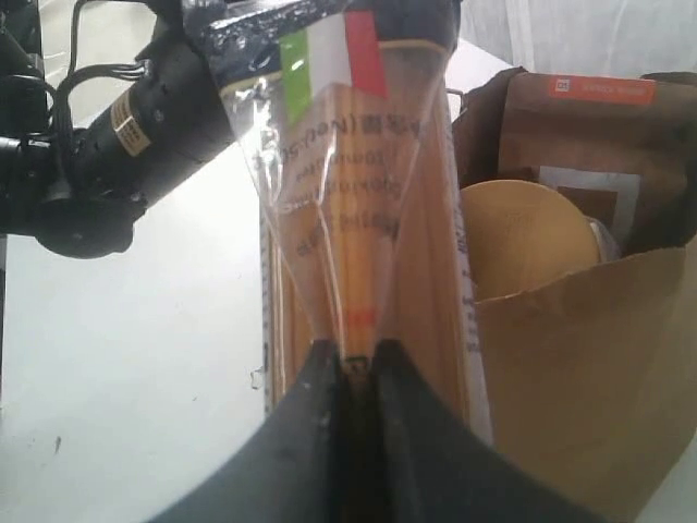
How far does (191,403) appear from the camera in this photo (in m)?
0.542

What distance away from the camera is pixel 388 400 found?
88mm

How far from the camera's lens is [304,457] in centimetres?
7.3

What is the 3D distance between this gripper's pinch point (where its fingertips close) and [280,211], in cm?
4.3

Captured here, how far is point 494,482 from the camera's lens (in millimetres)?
65

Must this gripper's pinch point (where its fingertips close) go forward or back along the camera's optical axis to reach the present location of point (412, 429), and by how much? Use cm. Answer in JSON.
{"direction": "back", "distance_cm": 4.1}

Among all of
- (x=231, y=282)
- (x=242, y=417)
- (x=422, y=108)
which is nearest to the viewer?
(x=422, y=108)

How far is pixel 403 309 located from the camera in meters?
0.121

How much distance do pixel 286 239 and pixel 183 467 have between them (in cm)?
45.1

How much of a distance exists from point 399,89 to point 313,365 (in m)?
0.063

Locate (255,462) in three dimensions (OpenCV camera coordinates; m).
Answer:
(-0.013, 0.031, 0.074)

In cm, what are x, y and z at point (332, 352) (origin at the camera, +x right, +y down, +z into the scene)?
(-0.3, 2.3, 10.7)

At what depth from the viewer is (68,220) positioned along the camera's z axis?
33.0 centimetres

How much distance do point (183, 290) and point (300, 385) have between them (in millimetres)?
591

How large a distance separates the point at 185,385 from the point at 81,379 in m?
0.142

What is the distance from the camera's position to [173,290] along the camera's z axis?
66.1 centimetres

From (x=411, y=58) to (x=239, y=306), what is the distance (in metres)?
0.522

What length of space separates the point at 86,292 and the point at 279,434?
71.3cm

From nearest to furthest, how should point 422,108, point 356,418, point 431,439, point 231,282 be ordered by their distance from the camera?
point 431,439
point 356,418
point 422,108
point 231,282

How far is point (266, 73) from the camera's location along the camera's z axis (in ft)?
0.419

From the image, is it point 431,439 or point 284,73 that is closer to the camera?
point 431,439

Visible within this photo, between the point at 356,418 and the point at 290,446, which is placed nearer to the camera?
the point at 290,446

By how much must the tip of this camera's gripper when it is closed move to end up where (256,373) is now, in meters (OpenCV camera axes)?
(-0.093, 0.102, 0.422)

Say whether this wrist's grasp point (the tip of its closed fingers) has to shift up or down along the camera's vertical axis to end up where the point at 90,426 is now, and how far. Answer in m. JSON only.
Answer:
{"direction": "down", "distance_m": 0.162}

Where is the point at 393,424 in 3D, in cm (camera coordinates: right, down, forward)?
(0.7, 2.8, 8.1)

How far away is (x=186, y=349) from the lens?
0.592m
